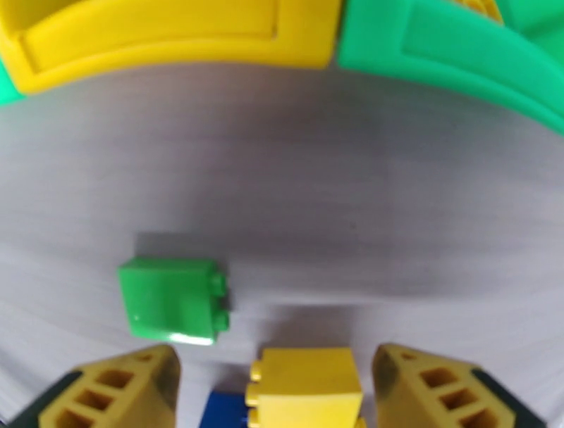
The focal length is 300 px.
What is the distance between the camera and the yellow brick seen at 303,384?
9.6 cm
distance from the yellow brick seen at 303,384 to the green brick seen at 173,300?
5.8 cm
What's the length of the vector from the spot at pixel 393,134 to the spot at pixel 488,265?
7.8 cm
The spot at pixel 233,246 — depth?
11.3 cm
What's the depth of the green brick seen at 173,300 in this frame?
10.3 cm
depth from camera for the spot at pixel 374,324
11.7 cm
Find out if the spot at pixel 304,373 is farther than 20 cm from the camera
no
